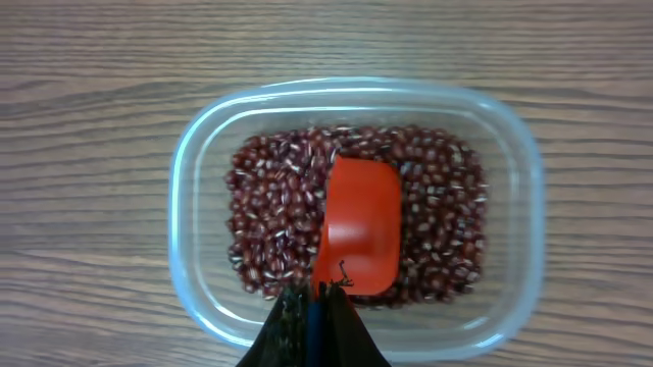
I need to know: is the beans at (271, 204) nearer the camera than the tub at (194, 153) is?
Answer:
no
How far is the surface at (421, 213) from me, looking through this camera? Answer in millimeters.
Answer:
163
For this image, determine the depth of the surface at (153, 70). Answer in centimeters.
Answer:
22.2
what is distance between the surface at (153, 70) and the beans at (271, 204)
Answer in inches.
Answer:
5.3
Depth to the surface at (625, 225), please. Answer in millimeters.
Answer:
199
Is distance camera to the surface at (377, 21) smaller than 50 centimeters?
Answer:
yes
